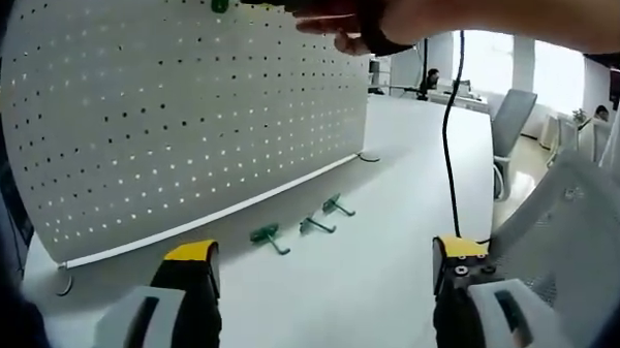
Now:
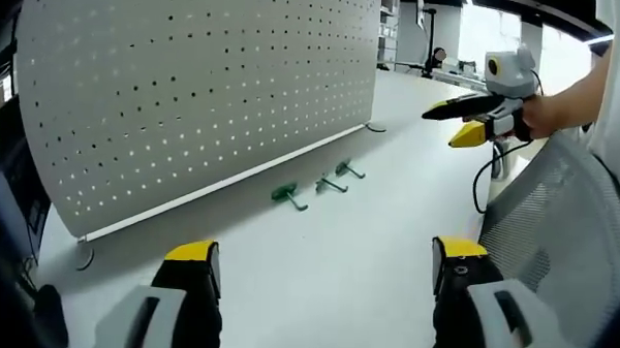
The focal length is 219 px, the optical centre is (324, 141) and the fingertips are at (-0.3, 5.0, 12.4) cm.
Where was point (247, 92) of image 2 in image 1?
[239, 121]
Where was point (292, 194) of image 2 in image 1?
[273, 236]
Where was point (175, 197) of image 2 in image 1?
[162, 229]
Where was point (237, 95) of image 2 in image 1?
[228, 125]
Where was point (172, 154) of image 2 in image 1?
[161, 184]
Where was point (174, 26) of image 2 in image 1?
[164, 50]
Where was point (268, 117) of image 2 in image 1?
[261, 147]
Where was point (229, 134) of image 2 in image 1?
[221, 166]
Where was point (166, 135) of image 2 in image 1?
[156, 165]
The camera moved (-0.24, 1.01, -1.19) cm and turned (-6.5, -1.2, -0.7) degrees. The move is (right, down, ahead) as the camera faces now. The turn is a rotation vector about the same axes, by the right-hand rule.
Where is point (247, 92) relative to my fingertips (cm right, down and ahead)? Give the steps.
Same point in image 1: (239, 121)
Lens distortion: small
Corrected for the turn = (239, 121) rotated by (6.5, 1.2, 0.7) degrees = (243, 95)
Disparity in x = 243 − 247 = -4 px, too small to triangulate
Estimated depth ≈ 30.5 cm
Right of the camera ≈ -11.4 cm
Down from the camera ≈ -7.2 cm
From the fingertips = (right, down, depth) − fingertips = (-11.4, -7.2, 30.5) − (-0.3, 5.0, 12.4) = (-11.1, -12.2, 18.1) cm
Would the fingertips close on that exact spot? no
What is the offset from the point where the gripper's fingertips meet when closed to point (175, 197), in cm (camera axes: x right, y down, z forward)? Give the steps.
Same point in image 1: (162, 229)
Lens distortion: too large to triangulate
Estimated depth ≈ 25.9 cm
Right of the camera ≈ -21.9 cm
Down from the camera ≈ 8.3 cm
From the fingertips = (right, down, depth) − fingertips = (-21.9, 8.3, 25.9) − (-0.3, 5.0, 12.4) = (-21.6, 3.3, 13.5) cm
Would the fingertips close on that exact spot? no
